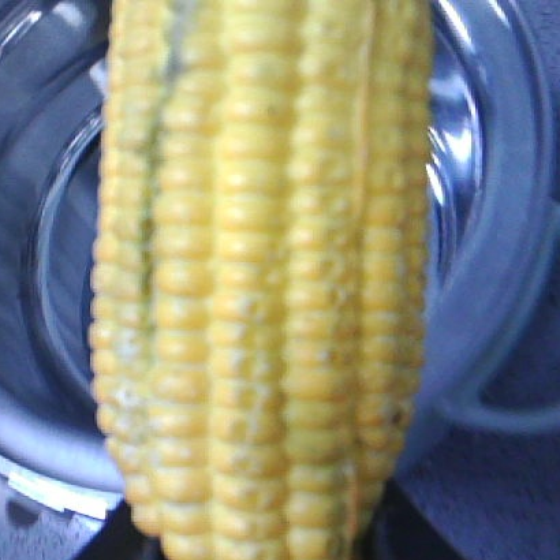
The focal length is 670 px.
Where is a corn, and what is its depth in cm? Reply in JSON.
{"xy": [257, 327], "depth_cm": 7.8}
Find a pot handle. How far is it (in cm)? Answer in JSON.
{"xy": [463, 409], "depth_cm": 19.4}
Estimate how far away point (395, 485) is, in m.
0.088
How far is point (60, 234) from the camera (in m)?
0.332
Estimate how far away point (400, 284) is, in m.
0.083
